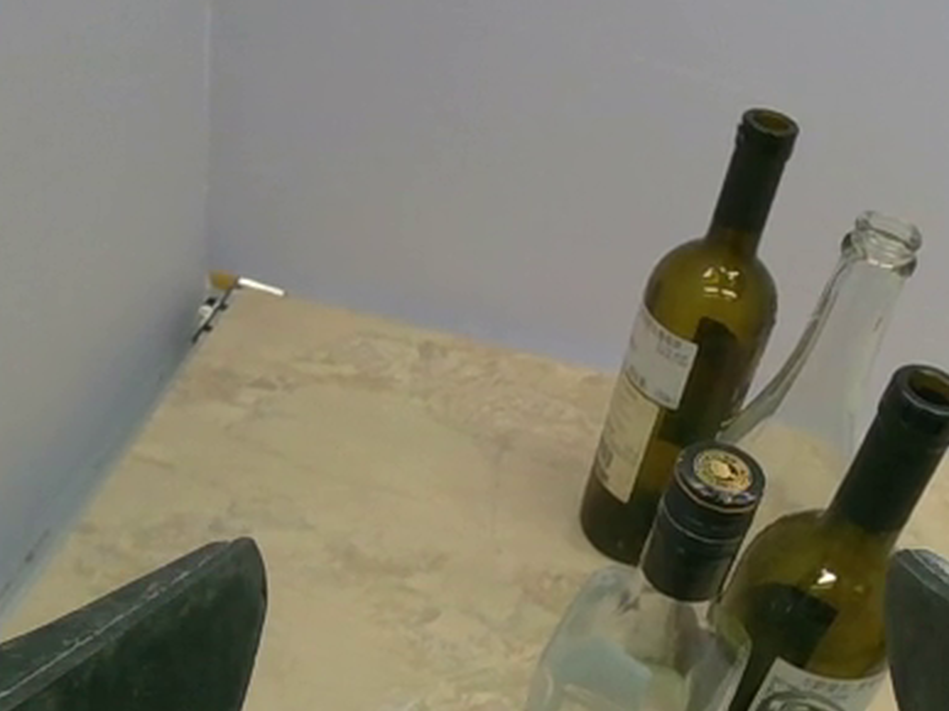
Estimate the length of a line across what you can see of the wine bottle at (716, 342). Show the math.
Actual span: about 7.0 cm
Endpoints: (638, 316), (759, 357)
Span in pixels = sqrt((759 - 638)^2 + (357 - 316)^2) = 128 px
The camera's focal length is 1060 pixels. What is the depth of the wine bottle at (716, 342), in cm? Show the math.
Depth = focal length * actual span / span in pixels = 1060 * 7.0 / 128 = 58.0 cm
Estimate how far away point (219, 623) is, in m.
0.132
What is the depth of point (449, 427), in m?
0.736
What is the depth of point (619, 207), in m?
0.759
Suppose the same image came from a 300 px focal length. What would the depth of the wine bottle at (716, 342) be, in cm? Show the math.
Depth = focal length * actual span / span in pixels = 300 * 7.0 / 128 = 16.4 cm
